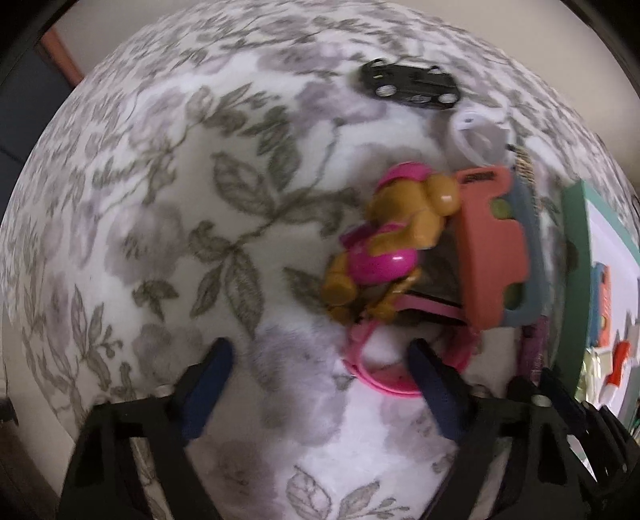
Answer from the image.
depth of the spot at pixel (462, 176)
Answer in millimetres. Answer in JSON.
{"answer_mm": 87}
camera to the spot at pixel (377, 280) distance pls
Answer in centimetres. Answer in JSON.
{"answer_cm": 9.1}
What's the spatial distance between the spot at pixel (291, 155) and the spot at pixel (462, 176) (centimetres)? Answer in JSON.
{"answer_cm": 9.3}
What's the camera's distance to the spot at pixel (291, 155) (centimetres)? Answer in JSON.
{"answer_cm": 12.9}
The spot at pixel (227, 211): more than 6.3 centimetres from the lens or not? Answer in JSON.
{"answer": true}
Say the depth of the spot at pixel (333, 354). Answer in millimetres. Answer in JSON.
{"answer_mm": 112}
